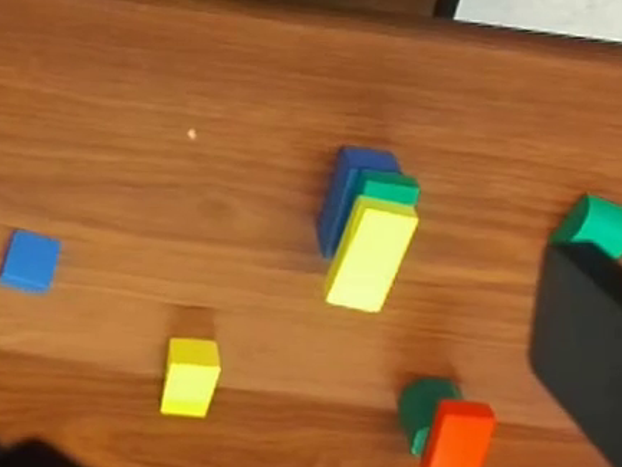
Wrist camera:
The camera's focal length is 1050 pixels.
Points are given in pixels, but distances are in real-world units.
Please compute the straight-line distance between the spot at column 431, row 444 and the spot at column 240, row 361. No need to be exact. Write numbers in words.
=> twelve centimetres
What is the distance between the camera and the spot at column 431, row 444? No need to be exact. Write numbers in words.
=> sixty-eight centimetres
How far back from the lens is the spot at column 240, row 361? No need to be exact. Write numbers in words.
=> sixty-nine centimetres
